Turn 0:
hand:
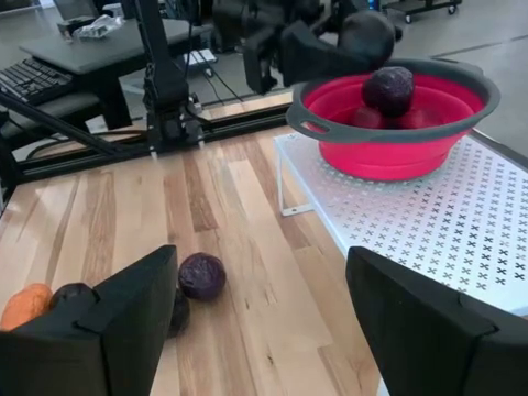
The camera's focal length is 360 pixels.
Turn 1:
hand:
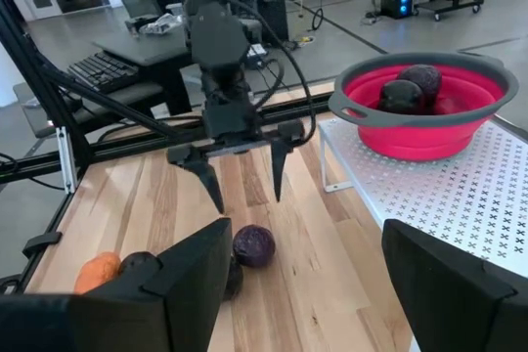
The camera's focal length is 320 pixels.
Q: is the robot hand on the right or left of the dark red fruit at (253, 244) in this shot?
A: right
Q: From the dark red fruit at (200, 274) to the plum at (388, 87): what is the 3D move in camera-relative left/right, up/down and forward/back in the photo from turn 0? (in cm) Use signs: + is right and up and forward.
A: [+21.9, +22.2, -3.4]
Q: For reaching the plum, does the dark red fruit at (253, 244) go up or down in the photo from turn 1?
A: up
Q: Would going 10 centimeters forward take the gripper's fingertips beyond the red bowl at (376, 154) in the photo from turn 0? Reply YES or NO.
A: NO.
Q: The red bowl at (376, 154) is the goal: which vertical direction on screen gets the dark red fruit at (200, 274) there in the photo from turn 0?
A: up
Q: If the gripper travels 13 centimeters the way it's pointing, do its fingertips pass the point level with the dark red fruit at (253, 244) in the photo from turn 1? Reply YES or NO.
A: NO.
